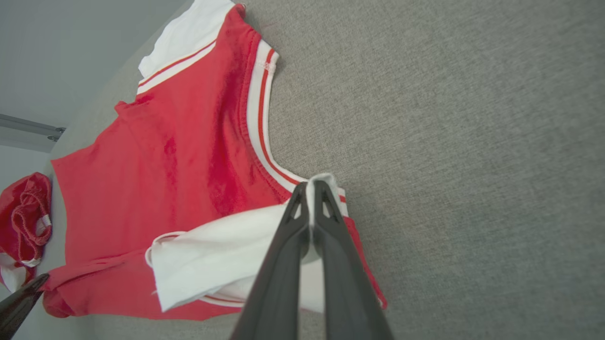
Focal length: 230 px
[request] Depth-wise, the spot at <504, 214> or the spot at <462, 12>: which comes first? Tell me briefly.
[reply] Closer: the spot at <504, 214>
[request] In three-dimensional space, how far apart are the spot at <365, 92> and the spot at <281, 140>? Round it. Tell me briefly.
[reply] roughly 3 inches
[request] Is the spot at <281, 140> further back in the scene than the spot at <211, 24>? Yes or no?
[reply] No
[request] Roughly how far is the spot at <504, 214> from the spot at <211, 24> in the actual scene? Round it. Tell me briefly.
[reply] Roughly 11 inches in a straight line.
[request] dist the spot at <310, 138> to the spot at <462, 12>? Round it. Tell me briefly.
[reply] Approximately 5 inches.
